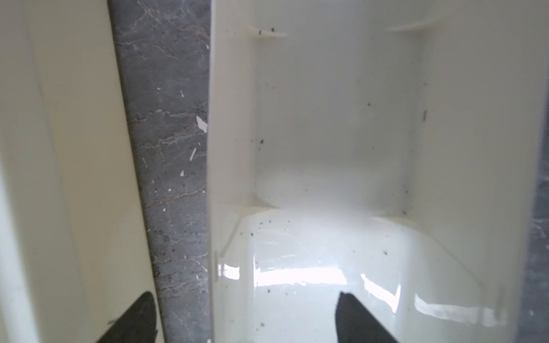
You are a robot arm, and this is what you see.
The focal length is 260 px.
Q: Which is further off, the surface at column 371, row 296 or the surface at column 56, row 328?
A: the surface at column 371, row 296
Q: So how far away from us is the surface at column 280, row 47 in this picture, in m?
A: ~0.129 meters
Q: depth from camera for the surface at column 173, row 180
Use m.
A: ~0.149 meters
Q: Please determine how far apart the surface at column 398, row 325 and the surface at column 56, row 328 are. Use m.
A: ~0.158 meters
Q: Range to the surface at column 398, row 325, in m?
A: ~0.147 meters
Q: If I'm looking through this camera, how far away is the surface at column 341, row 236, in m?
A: ~0.142 meters
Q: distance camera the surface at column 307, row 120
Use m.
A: ~0.134 meters
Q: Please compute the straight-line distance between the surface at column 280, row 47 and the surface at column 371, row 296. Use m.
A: ~0.132 meters
